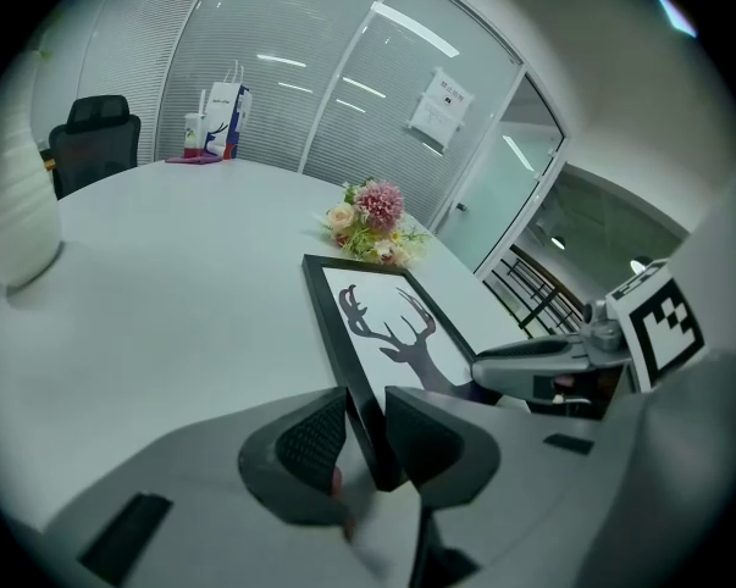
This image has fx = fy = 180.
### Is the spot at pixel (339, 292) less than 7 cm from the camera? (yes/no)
No

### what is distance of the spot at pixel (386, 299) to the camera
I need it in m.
0.187 m

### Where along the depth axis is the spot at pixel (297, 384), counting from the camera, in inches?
4.0 in

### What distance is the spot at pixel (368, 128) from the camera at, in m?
0.915 m

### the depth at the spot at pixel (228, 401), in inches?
3.0 in

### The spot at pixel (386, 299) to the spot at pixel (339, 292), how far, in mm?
50 mm

